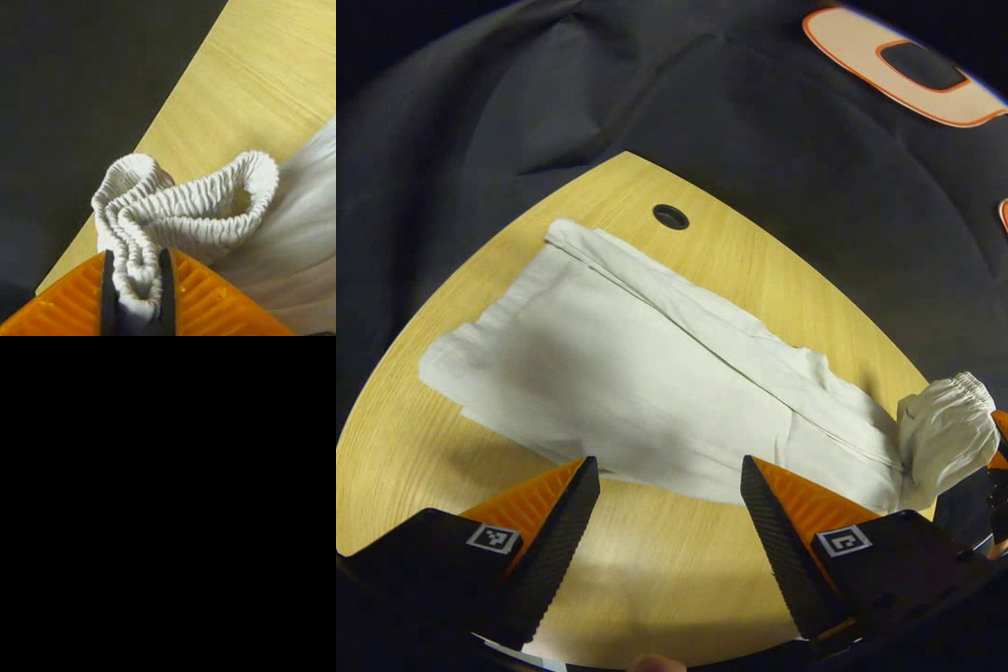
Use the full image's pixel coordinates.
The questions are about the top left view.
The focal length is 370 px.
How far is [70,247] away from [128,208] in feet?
1.432

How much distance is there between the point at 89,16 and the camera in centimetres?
32.6

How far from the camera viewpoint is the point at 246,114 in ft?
1.125

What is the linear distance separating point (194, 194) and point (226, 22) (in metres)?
0.302

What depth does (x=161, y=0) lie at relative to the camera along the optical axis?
1.147 ft

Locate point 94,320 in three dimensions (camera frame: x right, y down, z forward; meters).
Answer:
(-0.019, 0.051, 0.095)

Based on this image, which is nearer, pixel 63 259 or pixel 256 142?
pixel 256 142

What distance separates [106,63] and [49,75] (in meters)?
0.066

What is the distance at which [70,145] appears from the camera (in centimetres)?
43.1

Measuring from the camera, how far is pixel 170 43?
0.394m

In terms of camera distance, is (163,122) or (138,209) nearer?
(138,209)

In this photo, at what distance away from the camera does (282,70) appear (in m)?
0.317

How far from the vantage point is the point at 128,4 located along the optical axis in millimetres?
335

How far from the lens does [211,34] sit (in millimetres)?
404

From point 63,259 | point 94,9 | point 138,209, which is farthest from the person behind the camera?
point 63,259

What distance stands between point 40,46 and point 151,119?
183mm

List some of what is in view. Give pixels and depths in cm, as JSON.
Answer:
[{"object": "waist", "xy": [185, 208], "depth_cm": 16.7}]

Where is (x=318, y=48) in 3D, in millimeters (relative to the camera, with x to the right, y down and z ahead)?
(137, -113, 286)
